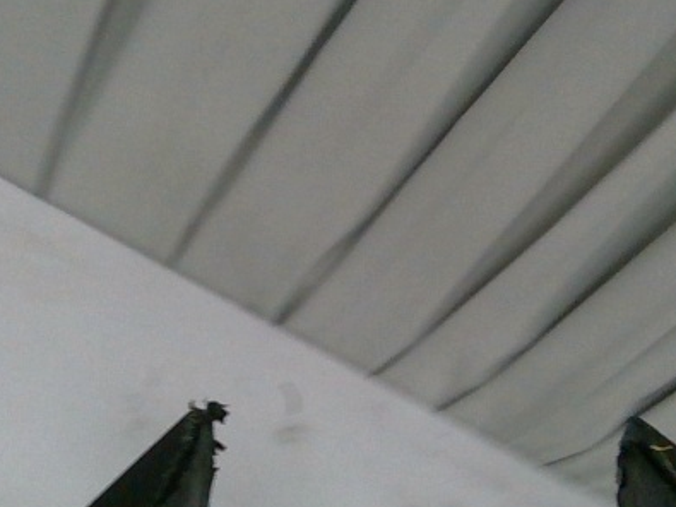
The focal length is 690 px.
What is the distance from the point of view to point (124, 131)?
0.542m

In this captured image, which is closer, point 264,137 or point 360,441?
point 264,137

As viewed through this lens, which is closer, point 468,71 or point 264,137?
point 468,71

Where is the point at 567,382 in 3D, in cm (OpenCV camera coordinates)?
(21.9, 12.3, 64.5)

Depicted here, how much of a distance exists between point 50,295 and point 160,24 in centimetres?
21.6

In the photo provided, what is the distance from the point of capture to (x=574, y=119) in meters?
0.507

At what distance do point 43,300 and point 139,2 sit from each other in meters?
0.228

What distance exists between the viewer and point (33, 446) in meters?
0.412

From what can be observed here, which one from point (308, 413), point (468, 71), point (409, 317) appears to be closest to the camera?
point (468, 71)

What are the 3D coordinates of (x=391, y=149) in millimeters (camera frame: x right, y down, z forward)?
(42, -81, 538)

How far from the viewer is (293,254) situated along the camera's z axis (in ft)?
1.976

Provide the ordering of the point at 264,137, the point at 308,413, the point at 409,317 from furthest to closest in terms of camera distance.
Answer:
the point at 409,317, the point at 308,413, the point at 264,137

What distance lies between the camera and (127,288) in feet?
1.881

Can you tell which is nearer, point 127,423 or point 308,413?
point 127,423

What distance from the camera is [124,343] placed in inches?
20.49

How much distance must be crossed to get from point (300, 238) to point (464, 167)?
0.506 feet

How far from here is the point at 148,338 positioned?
542 millimetres

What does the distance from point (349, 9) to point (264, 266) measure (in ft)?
0.774

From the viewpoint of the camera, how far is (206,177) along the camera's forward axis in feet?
1.835

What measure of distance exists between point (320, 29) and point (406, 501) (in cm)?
38.2

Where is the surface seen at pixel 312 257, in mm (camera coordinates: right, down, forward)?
(-23, 4, 602)

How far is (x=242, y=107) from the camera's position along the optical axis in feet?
1.708

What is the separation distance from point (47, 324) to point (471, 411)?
41.9cm
